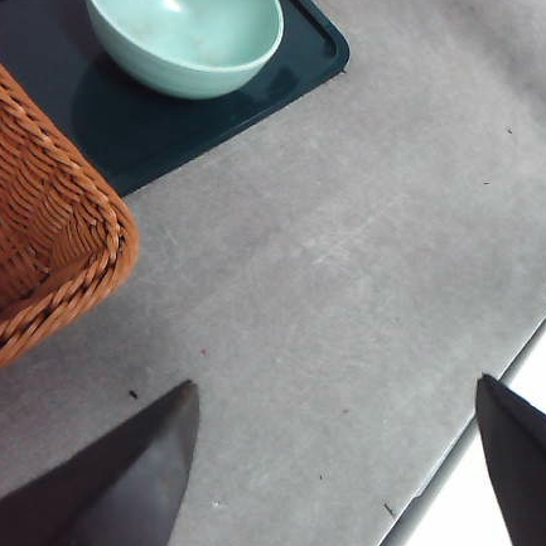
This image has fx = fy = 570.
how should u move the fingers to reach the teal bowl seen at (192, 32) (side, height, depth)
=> 4.2 inches to the left, then 3.1 inches up, then 13.2 inches forward
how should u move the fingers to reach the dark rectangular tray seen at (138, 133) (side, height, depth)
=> 5.1 inches to the left, then 0.7 inches up, then 10.4 inches forward
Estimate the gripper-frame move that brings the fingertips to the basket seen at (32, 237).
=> 6.4 inches to the left, then 1.0 inches down, then 7.1 inches forward
